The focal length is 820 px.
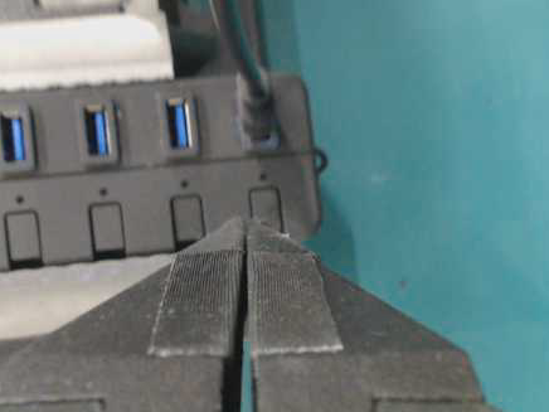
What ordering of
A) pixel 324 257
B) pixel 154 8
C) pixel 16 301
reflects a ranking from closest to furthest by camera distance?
pixel 16 301 < pixel 154 8 < pixel 324 257

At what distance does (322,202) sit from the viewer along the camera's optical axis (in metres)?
0.27

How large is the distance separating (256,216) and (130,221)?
3.2 centimetres

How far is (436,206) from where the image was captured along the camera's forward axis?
27.8cm

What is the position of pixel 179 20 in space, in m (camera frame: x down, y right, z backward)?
(-0.058, -0.030, -0.258)

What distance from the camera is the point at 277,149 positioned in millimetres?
214

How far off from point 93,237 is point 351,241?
0.10 metres

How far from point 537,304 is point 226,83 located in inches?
5.45

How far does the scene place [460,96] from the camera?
11.15 inches

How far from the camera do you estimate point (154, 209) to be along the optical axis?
0.21m

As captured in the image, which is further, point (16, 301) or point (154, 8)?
point (154, 8)

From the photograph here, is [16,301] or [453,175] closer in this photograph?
[16,301]

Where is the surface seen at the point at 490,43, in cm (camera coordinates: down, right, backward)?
(-5.6, 7.5, -28.7)

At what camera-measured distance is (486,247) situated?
28.0 centimetres

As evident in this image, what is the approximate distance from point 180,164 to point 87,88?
0.03 m

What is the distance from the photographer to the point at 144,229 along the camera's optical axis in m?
0.21

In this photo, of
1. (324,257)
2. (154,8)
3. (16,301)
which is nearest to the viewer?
(16,301)

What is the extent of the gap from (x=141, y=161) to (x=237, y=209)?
2.7 centimetres

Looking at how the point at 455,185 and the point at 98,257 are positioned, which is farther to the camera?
the point at 455,185

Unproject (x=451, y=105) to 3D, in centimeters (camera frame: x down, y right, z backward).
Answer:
(-3.4, 6.0, -28.2)

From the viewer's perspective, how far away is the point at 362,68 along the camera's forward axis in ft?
0.92

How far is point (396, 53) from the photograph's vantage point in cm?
28.1

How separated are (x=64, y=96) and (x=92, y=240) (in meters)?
0.04
